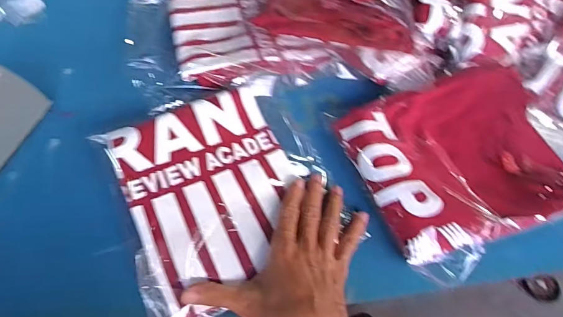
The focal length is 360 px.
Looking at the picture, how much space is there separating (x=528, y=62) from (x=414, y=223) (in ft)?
0.961

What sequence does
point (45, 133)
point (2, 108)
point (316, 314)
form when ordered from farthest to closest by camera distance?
point (45, 133), point (2, 108), point (316, 314)

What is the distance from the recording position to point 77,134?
1.387ft

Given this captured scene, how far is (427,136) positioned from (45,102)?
19.12 inches

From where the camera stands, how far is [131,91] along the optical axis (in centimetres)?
45.3

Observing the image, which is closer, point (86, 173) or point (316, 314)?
point (316, 314)

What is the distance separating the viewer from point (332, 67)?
50.4 cm

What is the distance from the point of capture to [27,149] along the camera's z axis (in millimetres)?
408

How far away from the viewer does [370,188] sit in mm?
420

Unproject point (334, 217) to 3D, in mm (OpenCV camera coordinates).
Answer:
(57, 64, 396)

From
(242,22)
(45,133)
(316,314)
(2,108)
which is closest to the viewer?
(316,314)

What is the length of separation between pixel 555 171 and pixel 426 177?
0.145 metres

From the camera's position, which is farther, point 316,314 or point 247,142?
point 247,142

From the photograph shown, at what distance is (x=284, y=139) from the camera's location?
1.521 feet

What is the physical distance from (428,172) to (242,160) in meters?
0.215

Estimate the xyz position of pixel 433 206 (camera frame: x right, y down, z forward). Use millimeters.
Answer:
(160, 51, 397)

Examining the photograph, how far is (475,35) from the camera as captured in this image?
18.86 inches

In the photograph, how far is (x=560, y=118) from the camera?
1.637 ft

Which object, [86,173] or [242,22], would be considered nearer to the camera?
[86,173]

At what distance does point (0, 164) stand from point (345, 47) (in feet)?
1.455

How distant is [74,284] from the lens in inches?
14.33

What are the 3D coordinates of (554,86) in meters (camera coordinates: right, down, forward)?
(0.341, -0.090, 0.483)

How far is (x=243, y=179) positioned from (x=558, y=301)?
1.534 m
